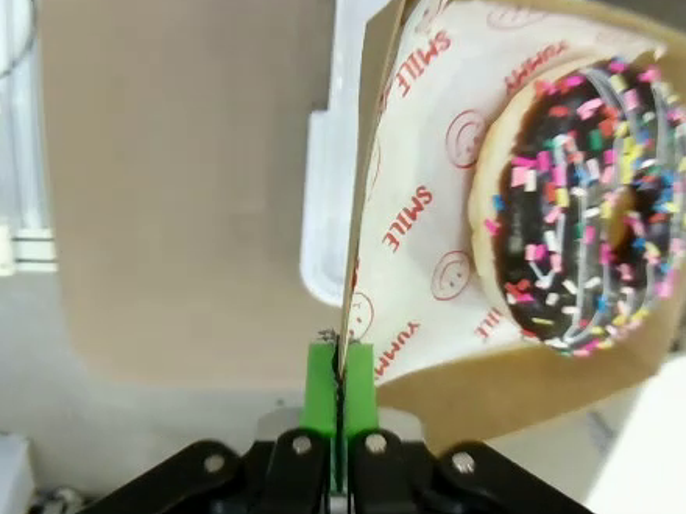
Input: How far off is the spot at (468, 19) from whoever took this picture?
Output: ~0.17m
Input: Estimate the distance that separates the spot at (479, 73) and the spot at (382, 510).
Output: ~0.14m
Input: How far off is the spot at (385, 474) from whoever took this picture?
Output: ~0.10m
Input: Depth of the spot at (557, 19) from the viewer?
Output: ~0.18m
